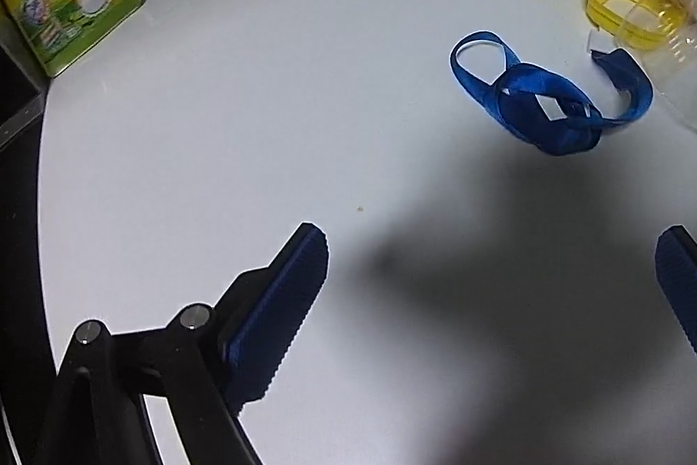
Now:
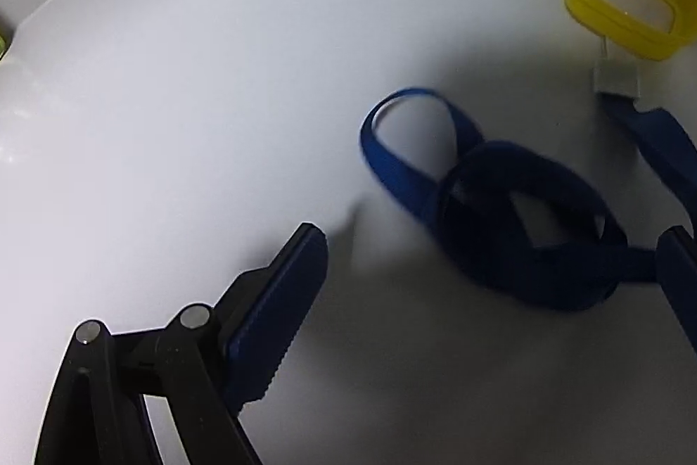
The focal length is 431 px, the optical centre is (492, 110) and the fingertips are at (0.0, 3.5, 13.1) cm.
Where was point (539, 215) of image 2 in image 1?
[552, 104]
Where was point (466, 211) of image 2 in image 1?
[511, 99]
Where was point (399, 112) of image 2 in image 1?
[471, 49]
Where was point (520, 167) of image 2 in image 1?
[541, 78]
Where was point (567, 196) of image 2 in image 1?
[569, 95]
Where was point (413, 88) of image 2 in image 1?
[479, 35]
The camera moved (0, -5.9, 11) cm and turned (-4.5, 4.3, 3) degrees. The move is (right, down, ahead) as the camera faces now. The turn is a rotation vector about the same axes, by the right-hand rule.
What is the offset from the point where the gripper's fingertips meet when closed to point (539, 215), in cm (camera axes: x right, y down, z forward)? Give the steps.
Match in image 1: (552, 104)
Lens distortion: small
With the camera's turn undone = (552, 104) rotated by (4.5, -4.3, -3) degrees = (518, 68)
Disparity in y = 68 - 215 = -147 px
Pixels from centre = 68 - 110 = -42 px
Depth = (focal length * move down - pixels from centre * move ahead) / disparity = (431 * (-5.9) - (-42) * 11) / (-147) = (-2542.9 - (-462)) / (-147) = -2080.9 / (-147) = 14.2 cm
Right of the camera = (x - centre x) * depth / focal length = (539 - 492) * 14.2 / 431 = 1.5 cm
Down from the camera = (y - centre y) * depth / focal length = (215 - 110) * 14.2 / 431 = 3.5 cm
From the fingertips = (right, down, depth) - fingertips = (1.5, 3.5, 14.2) - (0.0, 3.5, 13.1) = (1.5, 0.0, 1.1) cm
Between the fingers? maybe
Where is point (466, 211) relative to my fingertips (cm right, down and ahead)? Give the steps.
Match in image 1: (511, 99)
Lens distortion: small
With the camera's turn undone = (511, 99) rotated by (4.5, -4.3, -3) degrees = (477, 65)
Disparity in y = 65 - 211 = -146 px
Pixels from centre = 65 - 110 = -45 px
Depth = (focal length * move down - pixels from centre * move ahead) / disparity = (431 * (-5.9) - (-45) * 11) / (-146) = (-2542.9 - (-495)) / (-146) = -2047.9 / (-146) = 14.0 cm
Right of the camera = (x - centre x) * depth / focal length = (466 - 492) * 14.0 / 431 = -0.8 cm
Down from the camera = (y - centre y) * depth / focal length = (211 - 110) * 14.0 / 431 = 3.3 cm
From the fingertips = (right, down, depth) - fingertips = (-0.8, 3.3, 14.0) - (0.0, 3.5, 13.1) = (-0.8, -0.2, 0.9) cm
Between the fingers? maybe
